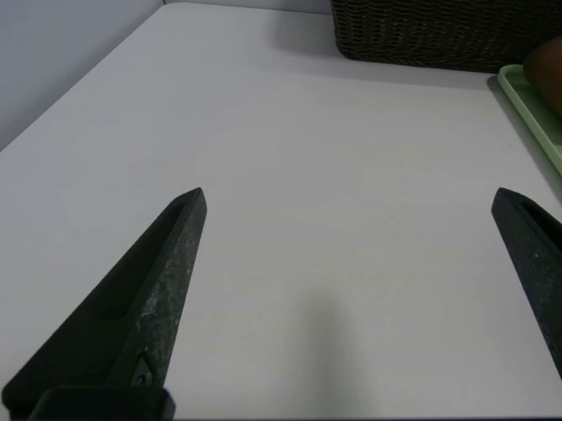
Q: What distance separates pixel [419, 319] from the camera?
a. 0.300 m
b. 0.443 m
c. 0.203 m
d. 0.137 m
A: c
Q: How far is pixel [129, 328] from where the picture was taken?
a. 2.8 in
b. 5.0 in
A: a
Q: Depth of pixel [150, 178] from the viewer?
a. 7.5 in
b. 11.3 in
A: b
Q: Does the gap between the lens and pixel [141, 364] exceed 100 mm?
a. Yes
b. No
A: b
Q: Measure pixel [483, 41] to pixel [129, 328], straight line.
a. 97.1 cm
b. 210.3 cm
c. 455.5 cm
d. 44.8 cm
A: d
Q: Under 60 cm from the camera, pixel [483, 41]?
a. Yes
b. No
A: a
